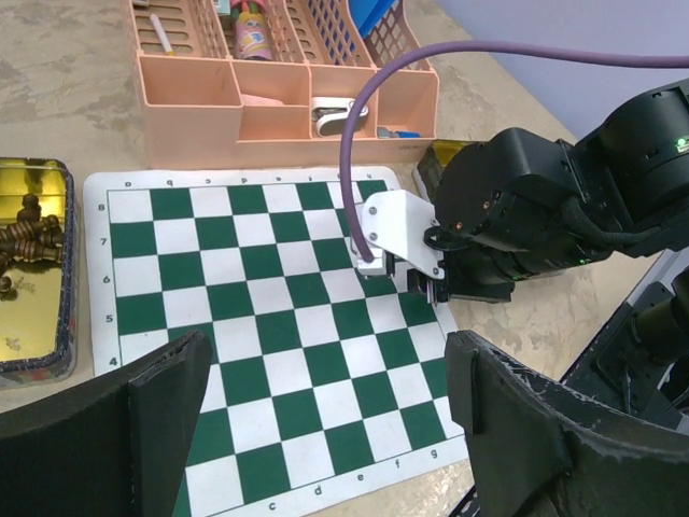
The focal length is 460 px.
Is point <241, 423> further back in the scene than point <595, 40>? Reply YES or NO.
NO
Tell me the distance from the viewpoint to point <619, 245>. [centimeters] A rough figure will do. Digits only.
27
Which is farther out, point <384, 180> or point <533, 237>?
point <384, 180>
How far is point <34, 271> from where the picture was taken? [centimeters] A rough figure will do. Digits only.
38
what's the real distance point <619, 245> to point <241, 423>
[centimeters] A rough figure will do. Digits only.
30
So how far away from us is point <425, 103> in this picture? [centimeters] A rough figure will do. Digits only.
57
